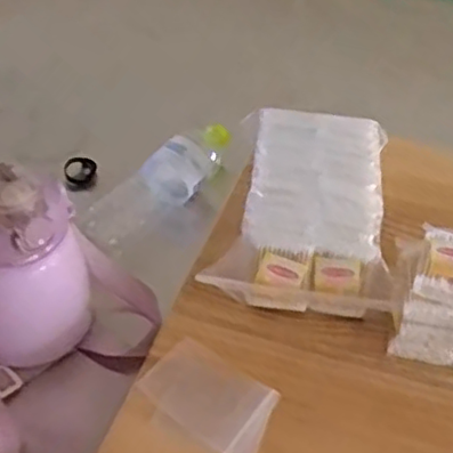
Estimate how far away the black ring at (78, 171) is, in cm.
83.9
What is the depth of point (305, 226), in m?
0.664
